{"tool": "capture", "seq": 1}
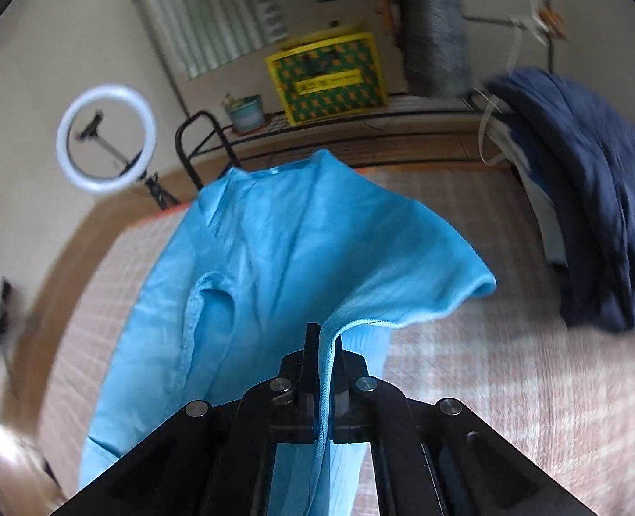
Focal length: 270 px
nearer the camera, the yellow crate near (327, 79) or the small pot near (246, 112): yellow crate
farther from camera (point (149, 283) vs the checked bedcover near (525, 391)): point (149, 283)
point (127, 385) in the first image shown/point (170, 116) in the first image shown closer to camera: point (127, 385) in the first image shown
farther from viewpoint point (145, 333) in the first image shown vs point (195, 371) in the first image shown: point (145, 333) in the first image shown
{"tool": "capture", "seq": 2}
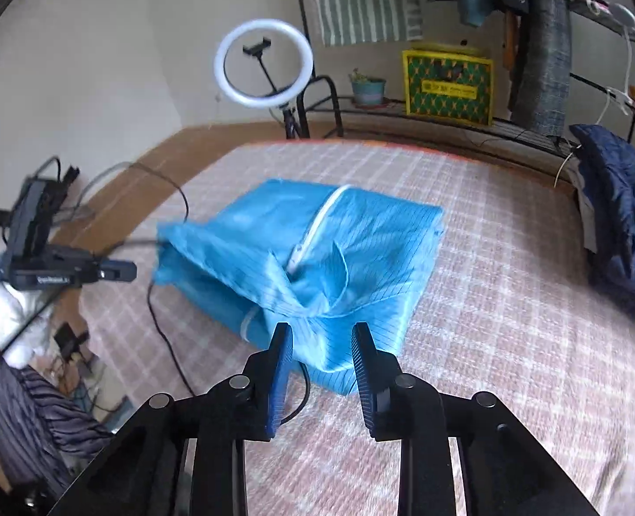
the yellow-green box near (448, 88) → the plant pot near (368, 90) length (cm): 33.7
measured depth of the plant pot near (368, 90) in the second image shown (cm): 92.3
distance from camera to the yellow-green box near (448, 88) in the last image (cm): 71.1
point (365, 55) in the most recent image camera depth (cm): 97.4
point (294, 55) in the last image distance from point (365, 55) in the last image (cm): 58.4
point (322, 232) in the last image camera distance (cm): 31.2
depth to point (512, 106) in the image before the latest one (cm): 18.5
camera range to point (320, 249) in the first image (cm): 28.7
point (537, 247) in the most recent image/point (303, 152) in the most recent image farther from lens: point (303, 152) in the most recent image
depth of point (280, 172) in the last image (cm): 54.6
